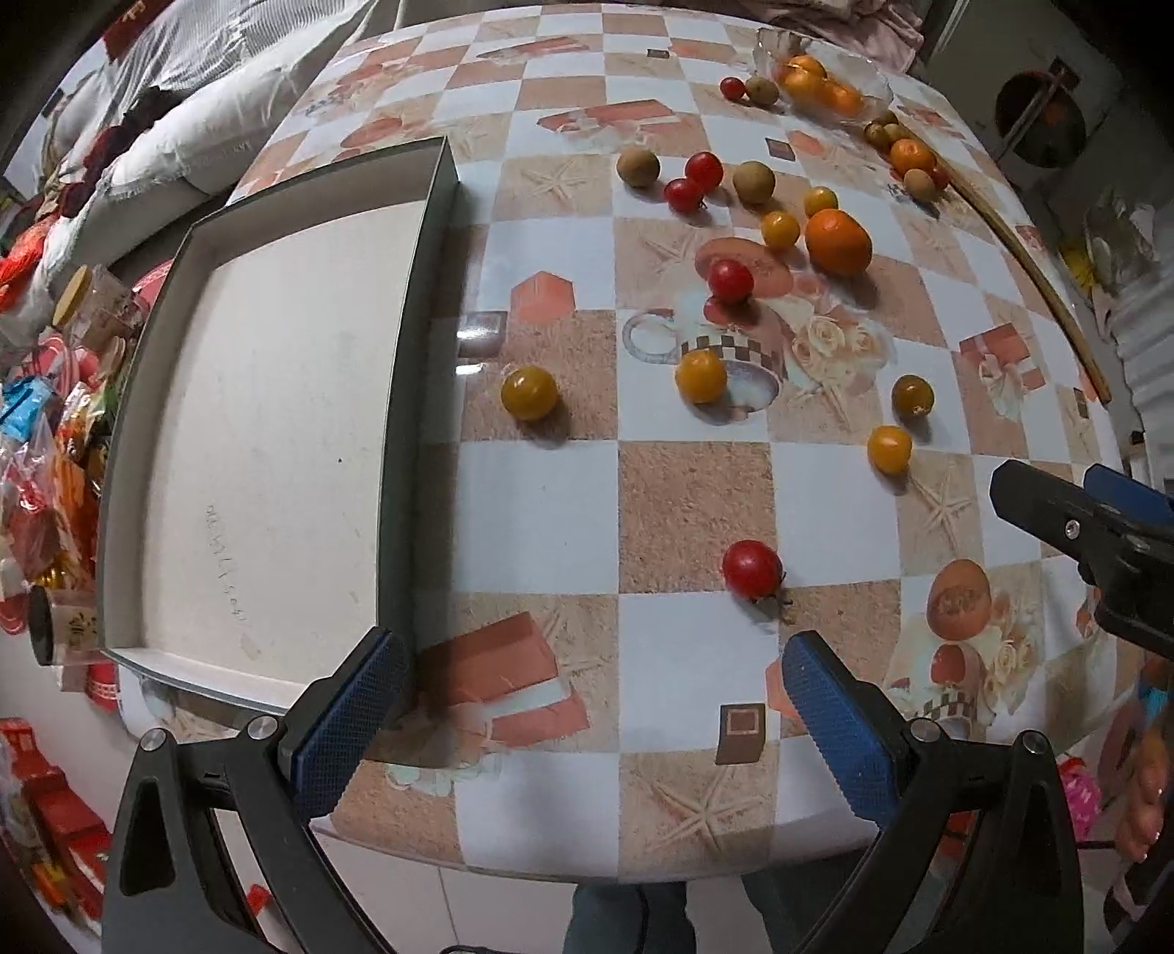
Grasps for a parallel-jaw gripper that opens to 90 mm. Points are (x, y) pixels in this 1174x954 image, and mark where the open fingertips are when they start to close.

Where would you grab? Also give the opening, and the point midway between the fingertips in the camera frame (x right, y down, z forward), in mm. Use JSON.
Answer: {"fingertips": [[652, 358], [743, 406]], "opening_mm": 43, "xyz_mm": [45, -50, 182]}

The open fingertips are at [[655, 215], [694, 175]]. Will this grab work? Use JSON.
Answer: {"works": false, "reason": "misses"}

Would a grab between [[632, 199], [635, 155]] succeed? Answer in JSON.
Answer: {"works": true}

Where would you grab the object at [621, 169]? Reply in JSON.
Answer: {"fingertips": [[630, 147], [635, 210]]}

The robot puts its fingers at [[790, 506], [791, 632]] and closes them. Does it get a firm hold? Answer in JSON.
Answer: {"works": false, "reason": "slips"}

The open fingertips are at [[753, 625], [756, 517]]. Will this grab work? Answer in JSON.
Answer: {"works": true}

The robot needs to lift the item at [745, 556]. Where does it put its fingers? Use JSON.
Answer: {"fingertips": [[743, 514], [755, 626]]}

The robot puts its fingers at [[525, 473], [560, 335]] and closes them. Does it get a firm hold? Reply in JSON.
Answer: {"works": true}

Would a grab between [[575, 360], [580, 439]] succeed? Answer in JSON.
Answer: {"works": false, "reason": "misses"}

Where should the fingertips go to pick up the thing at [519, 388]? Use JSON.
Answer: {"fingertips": [[478, 414], [583, 382]]}

